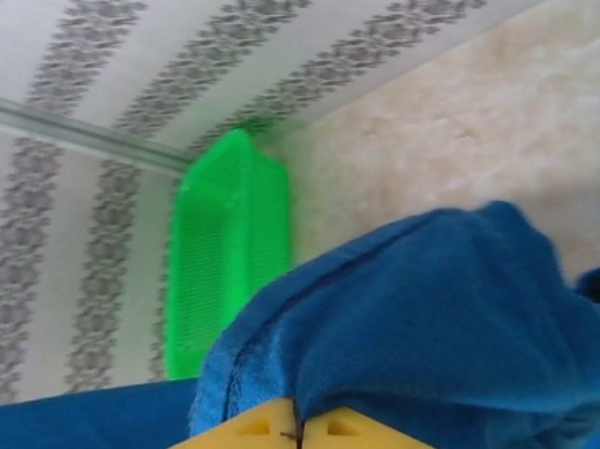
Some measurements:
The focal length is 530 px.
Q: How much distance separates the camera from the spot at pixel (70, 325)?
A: 32.9in or so.
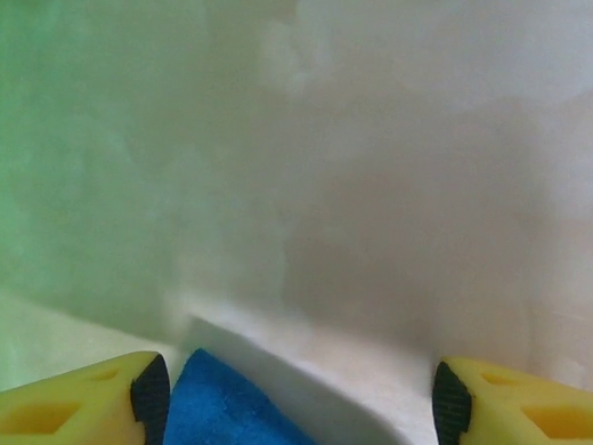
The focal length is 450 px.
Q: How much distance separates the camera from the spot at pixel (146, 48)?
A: 3.7in or so.
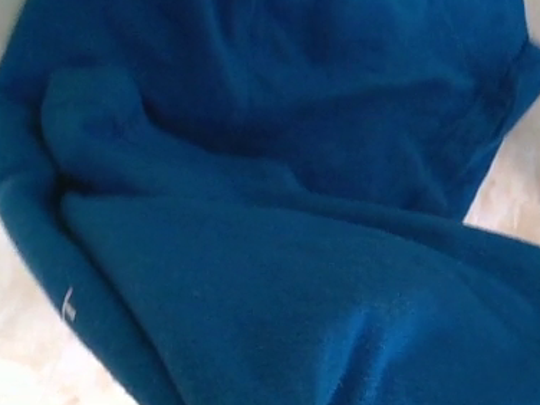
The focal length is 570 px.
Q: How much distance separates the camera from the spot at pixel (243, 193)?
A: 8.8in or so.
